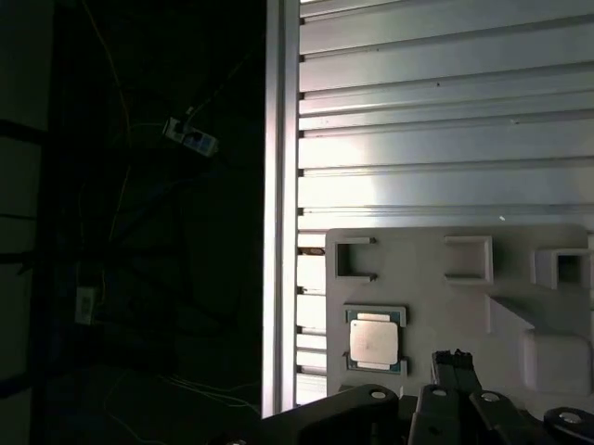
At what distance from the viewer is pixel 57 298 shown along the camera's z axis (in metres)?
1.637

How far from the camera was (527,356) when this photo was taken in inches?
7.26

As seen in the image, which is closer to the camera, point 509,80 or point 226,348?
point 509,80

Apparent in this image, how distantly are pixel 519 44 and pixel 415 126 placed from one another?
0.338 ft

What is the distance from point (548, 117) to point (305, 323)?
277 mm

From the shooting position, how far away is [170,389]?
1.385m

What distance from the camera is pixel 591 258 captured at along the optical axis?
0.263m

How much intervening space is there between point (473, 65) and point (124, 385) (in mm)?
1618

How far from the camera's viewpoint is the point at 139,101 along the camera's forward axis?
1497mm

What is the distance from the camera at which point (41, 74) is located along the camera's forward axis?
1.493m

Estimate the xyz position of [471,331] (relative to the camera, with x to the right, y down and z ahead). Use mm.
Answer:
(150, 87, 311)

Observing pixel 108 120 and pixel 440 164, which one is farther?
pixel 108 120

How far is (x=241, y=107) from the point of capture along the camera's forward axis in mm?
1324

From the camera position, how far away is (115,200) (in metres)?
1.531

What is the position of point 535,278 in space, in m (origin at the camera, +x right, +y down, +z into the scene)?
(0.195, 0.040, 0.295)

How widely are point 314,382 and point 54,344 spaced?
5.624ft

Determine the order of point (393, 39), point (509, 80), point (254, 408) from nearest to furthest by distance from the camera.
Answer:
point (509, 80) → point (393, 39) → point (254, 408)

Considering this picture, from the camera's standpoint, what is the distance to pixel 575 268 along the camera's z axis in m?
0.281

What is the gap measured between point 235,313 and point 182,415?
45.3 centimetres

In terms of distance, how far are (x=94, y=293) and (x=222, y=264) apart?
0.644 meters

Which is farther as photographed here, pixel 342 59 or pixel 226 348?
pixel 226 348

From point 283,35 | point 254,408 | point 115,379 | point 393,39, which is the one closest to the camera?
point 393,39

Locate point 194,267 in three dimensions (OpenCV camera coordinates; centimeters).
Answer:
(-37.5, 14.1, 137.0)
